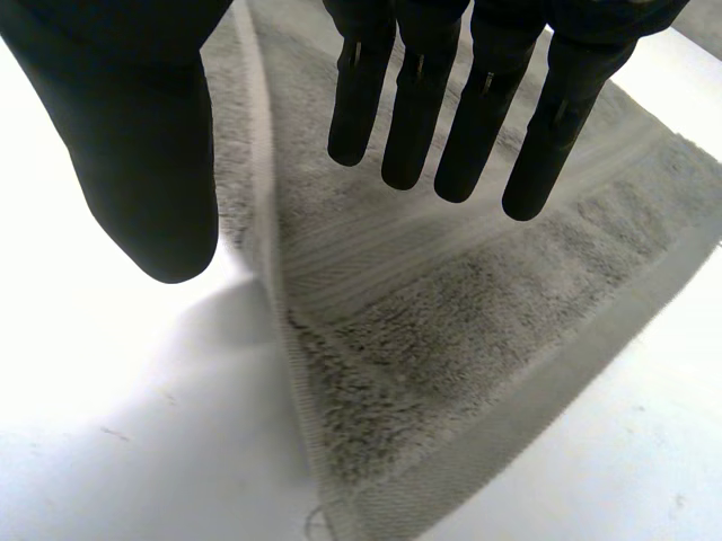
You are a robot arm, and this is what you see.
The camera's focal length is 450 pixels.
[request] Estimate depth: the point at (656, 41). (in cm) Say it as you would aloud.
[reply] fifty-two centimetres
